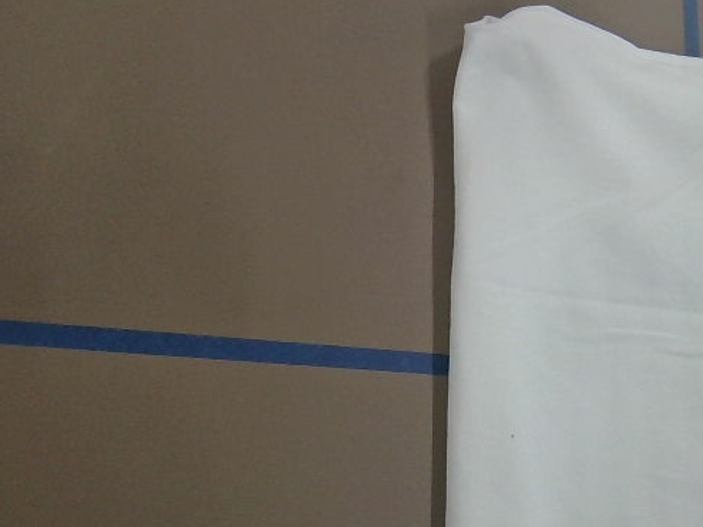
Looking through the camera, the spot at <198, 66> is about 32 centimeters away.
Relative to the camera, the spot at <387, 110> sits at a depth of 33 centimeters.
In the real scene, the spot at <198, 66> and the spot at <12, 357> are separated by 15 centimeters, point to point.
The spot at <89, 29> has a depth from the camera of 31 centimeters.
The distance from the camera to the spot at <12, 357> is 28 centimeters.
A string stretched from the spot at <387, 110> to the spot at <444, 400> would measure 14 centimeters.
From the lens, the spot at <444, 400> is about 31 centimeters away.
The spot at <131, 421> and the spot at <89, 29> sit about 18 centimeters from each other.
